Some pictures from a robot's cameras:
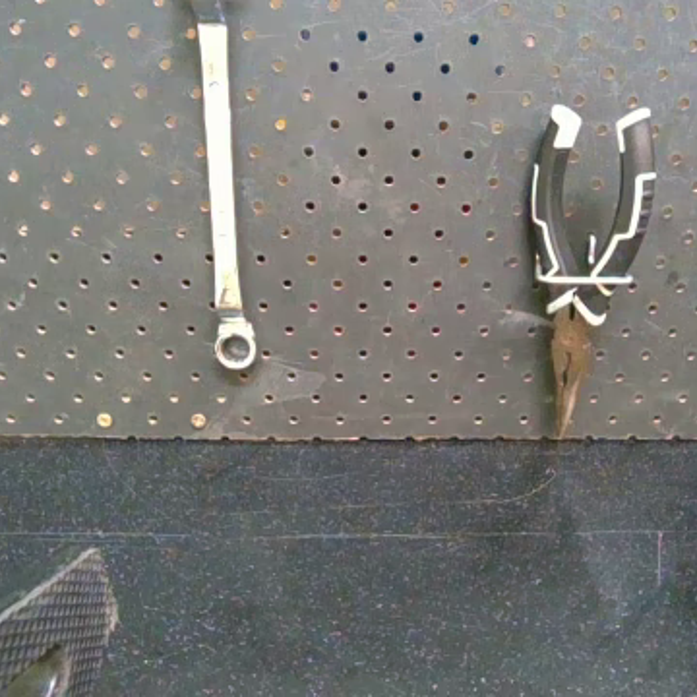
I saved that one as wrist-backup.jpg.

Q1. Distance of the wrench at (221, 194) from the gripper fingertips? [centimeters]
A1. 24.7 centimetres.

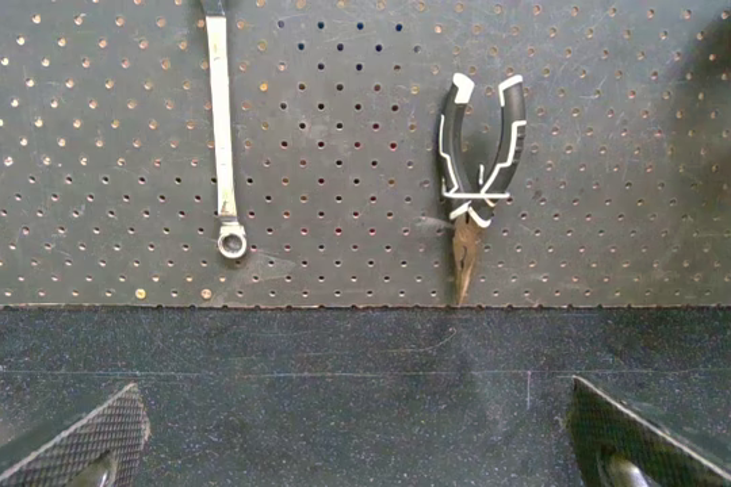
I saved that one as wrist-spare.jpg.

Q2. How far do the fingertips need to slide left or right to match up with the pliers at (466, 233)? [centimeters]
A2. 7.5 centimetres right.

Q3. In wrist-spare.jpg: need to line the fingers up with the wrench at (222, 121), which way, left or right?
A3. Left.

